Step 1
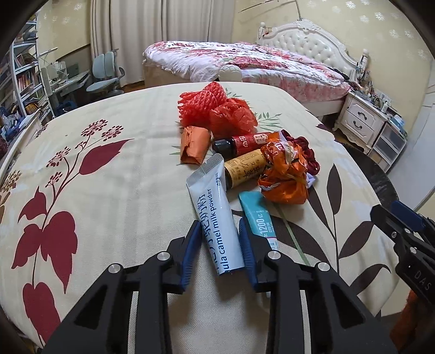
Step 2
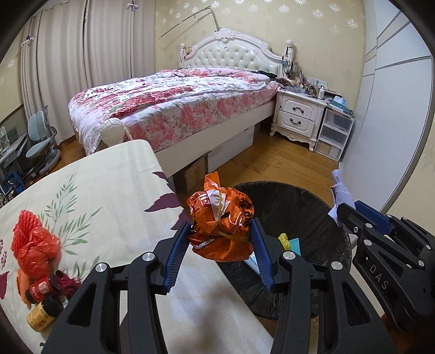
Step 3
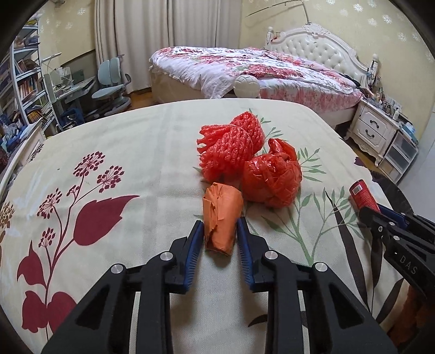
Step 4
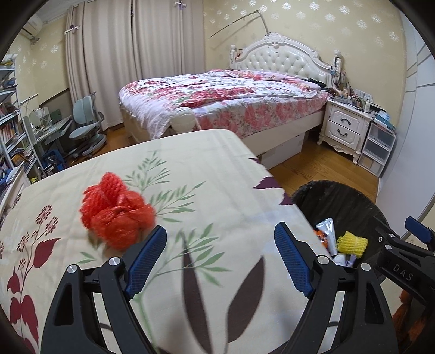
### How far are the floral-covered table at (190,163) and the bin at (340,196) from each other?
Close to 14 inches.

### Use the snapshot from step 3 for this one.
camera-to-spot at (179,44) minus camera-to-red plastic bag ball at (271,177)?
The spot at (179,44) sits 70 inches further back.

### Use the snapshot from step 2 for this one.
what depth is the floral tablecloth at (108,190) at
Looks like 8 inches.

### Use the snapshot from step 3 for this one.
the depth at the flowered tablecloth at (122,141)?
Its depth is about 9 inches.

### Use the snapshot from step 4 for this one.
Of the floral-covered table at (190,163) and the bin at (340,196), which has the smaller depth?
It looks like the floral-covered table is nearer.

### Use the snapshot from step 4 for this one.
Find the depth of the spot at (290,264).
It's about 3 inches away.

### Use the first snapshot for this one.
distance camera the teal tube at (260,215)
5 inches or so.

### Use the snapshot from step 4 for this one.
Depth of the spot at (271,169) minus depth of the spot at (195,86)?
13 inches farther.

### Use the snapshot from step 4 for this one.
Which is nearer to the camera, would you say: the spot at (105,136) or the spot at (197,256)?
It's the spot at (197,256).

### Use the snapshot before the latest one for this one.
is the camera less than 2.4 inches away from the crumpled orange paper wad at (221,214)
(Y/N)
N

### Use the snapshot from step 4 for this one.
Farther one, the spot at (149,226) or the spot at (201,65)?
It's the spot at (201,65).

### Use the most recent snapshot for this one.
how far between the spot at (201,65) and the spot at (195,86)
Just about 92 inches.

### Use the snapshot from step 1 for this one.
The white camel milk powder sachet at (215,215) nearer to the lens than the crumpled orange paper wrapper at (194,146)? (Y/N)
Y

